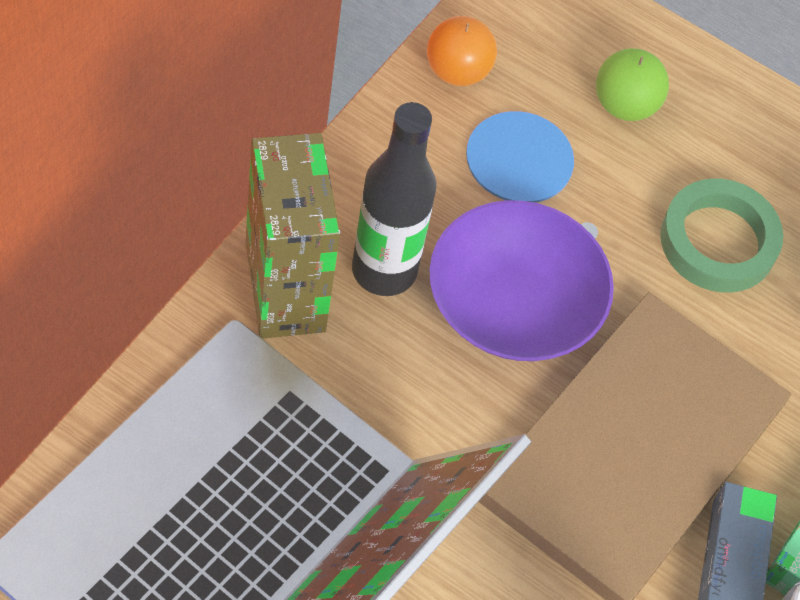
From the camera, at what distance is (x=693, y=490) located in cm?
149.9

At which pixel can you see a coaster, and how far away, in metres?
[520,157], 1.675 metres

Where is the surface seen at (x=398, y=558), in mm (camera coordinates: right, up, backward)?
(-1, -188, -1297)

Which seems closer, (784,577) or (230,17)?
(784,577)

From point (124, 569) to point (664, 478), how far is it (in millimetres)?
454

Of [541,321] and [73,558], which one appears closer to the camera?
[73,558]

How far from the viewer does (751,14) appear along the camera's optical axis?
9.517 ft

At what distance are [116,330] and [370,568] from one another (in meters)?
0.847

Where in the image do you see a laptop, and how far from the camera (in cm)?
(244, 494), 146.8 cm

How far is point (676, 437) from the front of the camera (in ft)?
4.993

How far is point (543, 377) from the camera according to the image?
1.565 metres

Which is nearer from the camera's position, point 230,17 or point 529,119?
point 529,119

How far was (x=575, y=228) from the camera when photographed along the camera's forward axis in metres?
1.600

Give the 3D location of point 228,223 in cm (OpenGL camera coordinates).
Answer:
(-21.4, 9.6, -222.9)

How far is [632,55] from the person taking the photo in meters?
1.676

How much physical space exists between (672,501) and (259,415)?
354mm

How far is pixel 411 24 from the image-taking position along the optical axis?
281.7 centimetres

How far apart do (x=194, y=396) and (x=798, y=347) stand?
0.544m

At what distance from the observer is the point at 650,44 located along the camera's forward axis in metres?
1.765
